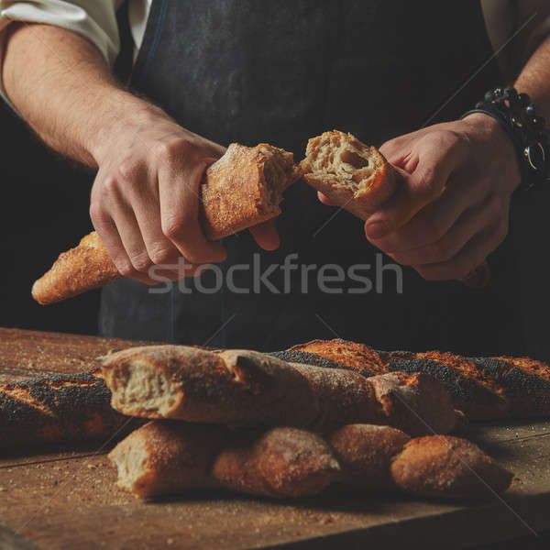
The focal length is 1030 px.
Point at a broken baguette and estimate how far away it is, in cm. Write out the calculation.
Pixel: (269, 391)
Edge pixels: (104, 378), (454, 411)
Size in the image = √((454 - 104)² + (411 - 378)²) = 352 px
Actual size ≈ 21.3 cm
Distance = focal length × actual size / size in the image = 1030 × 21.3 / 352 = 62.3 cm
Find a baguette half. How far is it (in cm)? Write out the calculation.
Pixel: (348, 172)
Edge pixels: (307, 145), (388, 198)
Size in the image = √((388 - 307)² + (198 - 145)²) = 97 px
Actual size ≈ 7.3 cm
Distance = focal length × actual size / size in the image = 1030 × 7.3 / 97 = 77.5 cm
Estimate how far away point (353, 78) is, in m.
1.01
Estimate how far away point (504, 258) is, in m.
1.09
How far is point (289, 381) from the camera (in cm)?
63.7
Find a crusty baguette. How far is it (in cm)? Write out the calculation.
Pixel: (302, 462)
Edge pixels: (109, 456), (511, 476)
Size in the image = √((511 - 109)² + (476 - 456)²) = 402 px
Actual size ≈ 24.0 cm
Distance = focal length × actual size / size in the image = 1030 × 24.0 / 402 = 61.5 cm
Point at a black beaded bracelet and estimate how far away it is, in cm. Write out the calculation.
Pixel: (521, 131)
Edge pixels: (496, 88), (548, 181)
Size in the image = √((548 - 496)² + (181 - 88)²) = 107 px
Actual size ≈ 9.2 cm
Distance = focal length × actual size / size in the image = 1030 × 9.2 / 107 = 88.6 cm
